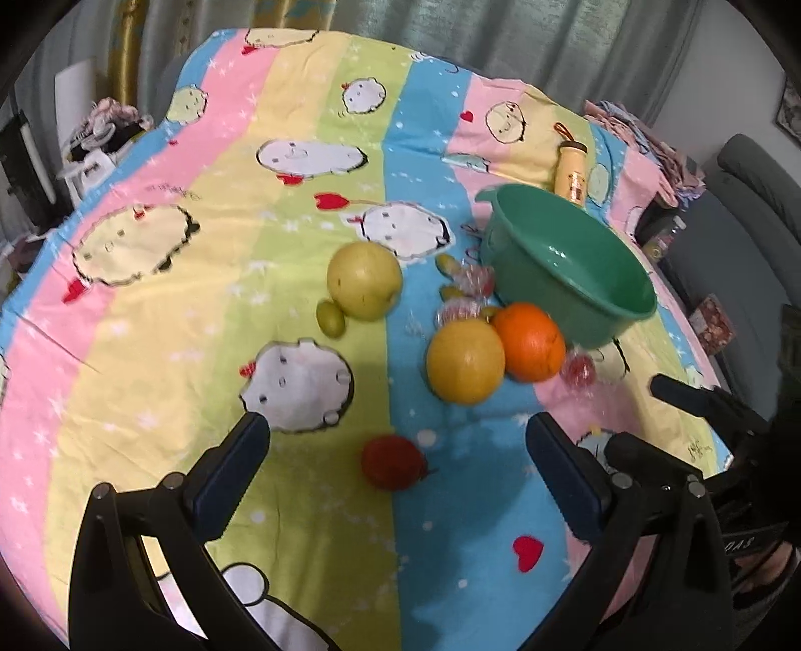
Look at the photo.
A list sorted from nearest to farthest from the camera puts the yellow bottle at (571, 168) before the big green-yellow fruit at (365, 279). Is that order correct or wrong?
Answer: Wrong.
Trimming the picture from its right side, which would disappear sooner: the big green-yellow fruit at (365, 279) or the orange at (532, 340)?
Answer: The orange.
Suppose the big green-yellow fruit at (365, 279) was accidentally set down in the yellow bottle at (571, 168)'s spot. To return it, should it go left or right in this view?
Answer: Left.
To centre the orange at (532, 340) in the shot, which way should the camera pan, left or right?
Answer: Right.
